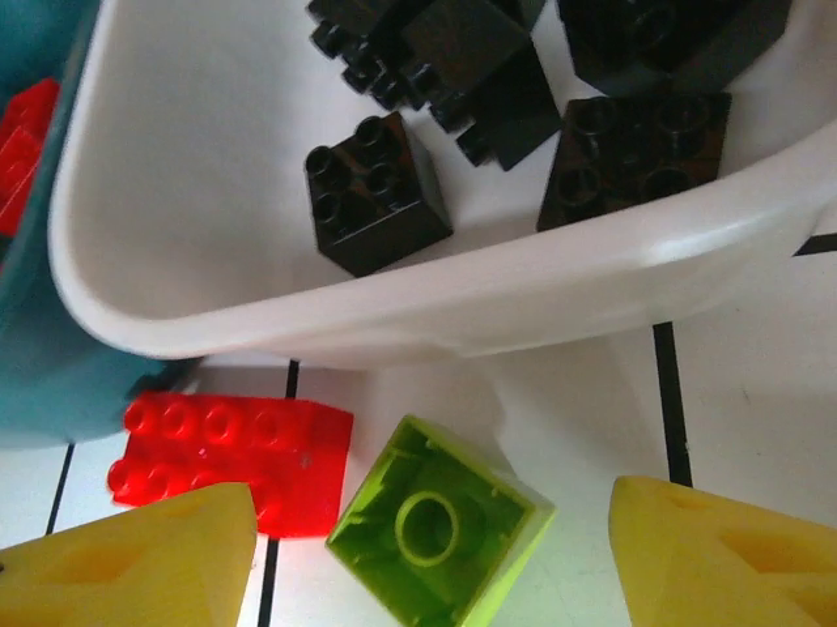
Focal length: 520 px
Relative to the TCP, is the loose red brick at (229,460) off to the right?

no

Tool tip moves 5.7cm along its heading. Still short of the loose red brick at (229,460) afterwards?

no

